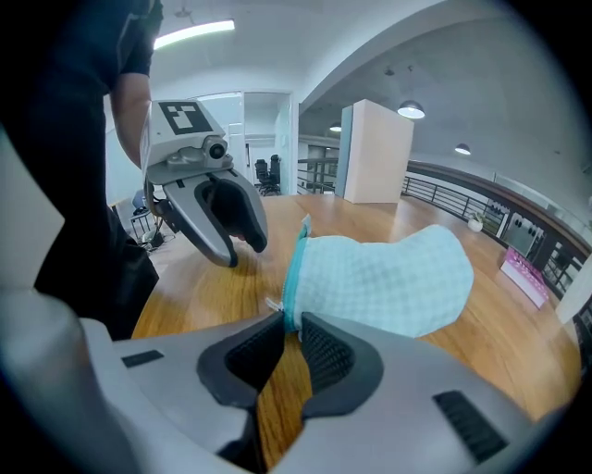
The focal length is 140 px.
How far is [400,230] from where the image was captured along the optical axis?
0.27 meters

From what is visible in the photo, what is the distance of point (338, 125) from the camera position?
11.497 feet

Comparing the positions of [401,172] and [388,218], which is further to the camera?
[401,172]

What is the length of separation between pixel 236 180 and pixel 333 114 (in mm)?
5795

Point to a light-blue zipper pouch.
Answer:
(388,277)

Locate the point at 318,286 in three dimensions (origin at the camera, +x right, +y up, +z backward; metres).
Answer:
(0.022, -0.044, -0.134)

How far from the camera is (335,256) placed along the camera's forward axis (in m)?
0.16

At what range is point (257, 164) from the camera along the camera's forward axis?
434.9cm

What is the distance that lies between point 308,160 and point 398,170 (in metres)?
2.31

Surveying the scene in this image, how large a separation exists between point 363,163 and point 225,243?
444 millimetres

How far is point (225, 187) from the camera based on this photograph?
150mm

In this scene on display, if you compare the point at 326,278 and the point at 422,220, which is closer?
the point at 326,278

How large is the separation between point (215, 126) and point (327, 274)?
220mm

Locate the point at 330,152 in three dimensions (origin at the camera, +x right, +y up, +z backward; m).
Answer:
(1.411, 3.673, -5.029)

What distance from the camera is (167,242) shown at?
23.5 cm

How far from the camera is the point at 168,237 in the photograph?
0.25 metres

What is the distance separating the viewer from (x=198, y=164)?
12.2 centimetres

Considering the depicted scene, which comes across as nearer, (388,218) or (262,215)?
(262,215)
